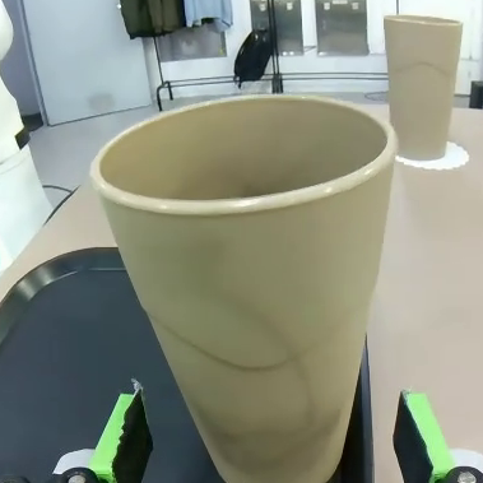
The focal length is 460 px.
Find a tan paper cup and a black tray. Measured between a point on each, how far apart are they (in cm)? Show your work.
Tan paper cup: pixel (245, 205), depth ≈ 9.2 cm
Black tray: pixel (29, 394), depth ≈ 25.7 cm
Difference across the image ≈ 16.6 cm
Depth difference = 25.7 - 9.2 = 16.5 cm
Total distance = √(difference across the image² + depth difference²) = √(16.6² + 16.5²) = 23.4 cm
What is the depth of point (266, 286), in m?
0.106
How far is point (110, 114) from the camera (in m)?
3.856
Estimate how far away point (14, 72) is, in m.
3.757
